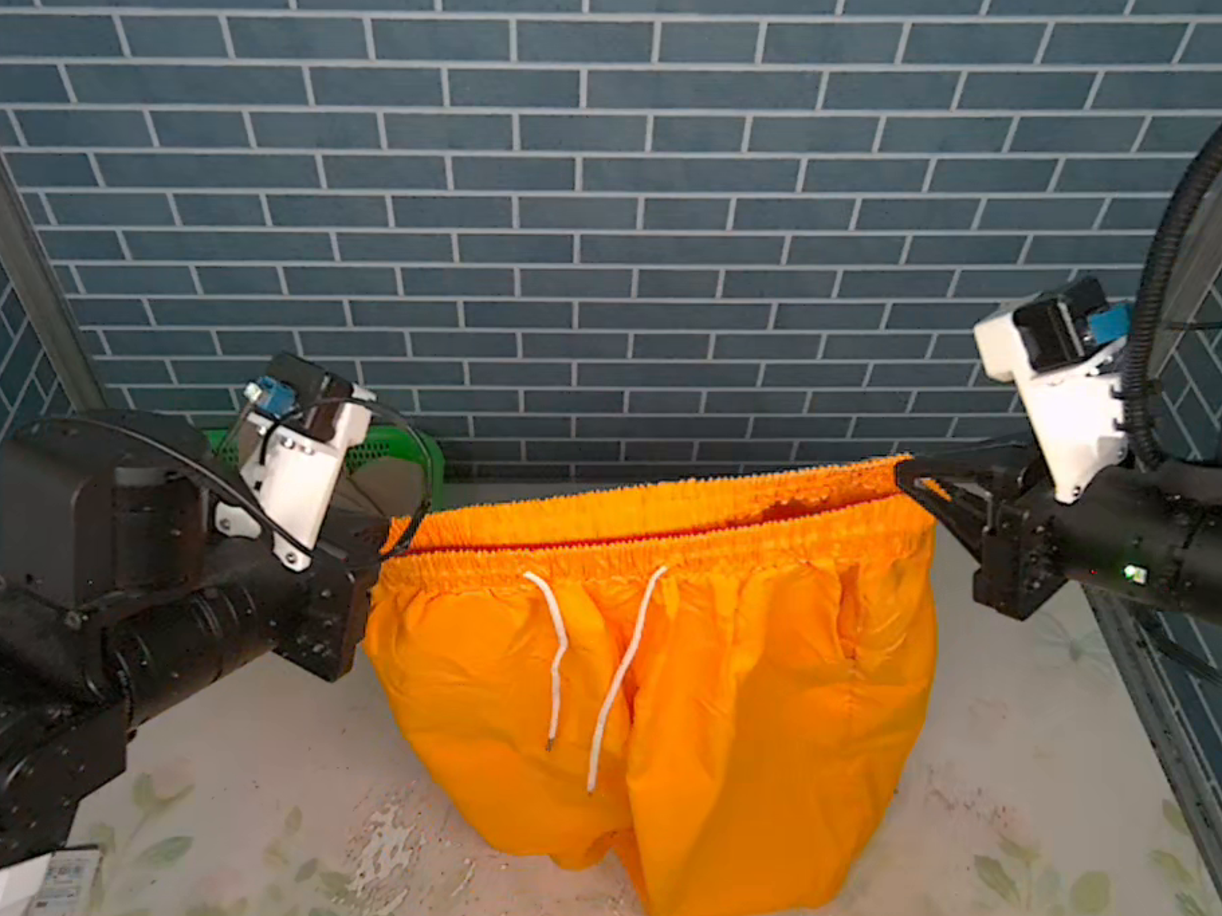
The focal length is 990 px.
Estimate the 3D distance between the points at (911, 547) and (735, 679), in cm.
13.6
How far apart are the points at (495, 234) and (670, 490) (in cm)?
56.8
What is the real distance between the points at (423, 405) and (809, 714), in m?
0.640
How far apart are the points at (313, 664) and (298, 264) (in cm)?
69.5
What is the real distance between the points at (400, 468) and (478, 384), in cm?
13.7
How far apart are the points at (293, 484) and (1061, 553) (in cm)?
36.0
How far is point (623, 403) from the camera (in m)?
1.198
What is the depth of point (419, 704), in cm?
67.2
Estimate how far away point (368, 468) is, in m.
1.195
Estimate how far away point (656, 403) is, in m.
1.200
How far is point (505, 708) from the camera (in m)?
0.675
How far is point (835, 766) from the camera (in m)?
0.840
